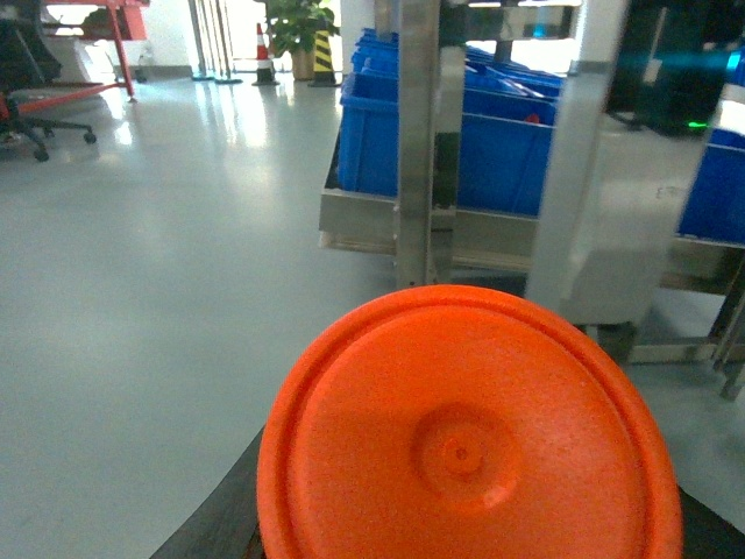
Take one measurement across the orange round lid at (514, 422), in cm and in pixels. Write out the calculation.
True size ≈ 5.4 cm
Endpoints: (268, 422), (653, 422)
Apparent size = 653 − 268 = 385 px
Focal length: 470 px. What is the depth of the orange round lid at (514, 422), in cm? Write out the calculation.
Depth = focal length × true size ÷ apparent size = 470 × 5.4 ÷ 385 = 6.6 cm
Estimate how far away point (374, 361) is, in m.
0.065
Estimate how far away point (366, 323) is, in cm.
6.7
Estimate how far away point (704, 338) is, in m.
0.951
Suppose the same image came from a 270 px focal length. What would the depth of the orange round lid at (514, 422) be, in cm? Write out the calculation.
Depth = focal length × true size ÷ apparent size = 270 × 5.4 ÷ 385 = 3.8 cm
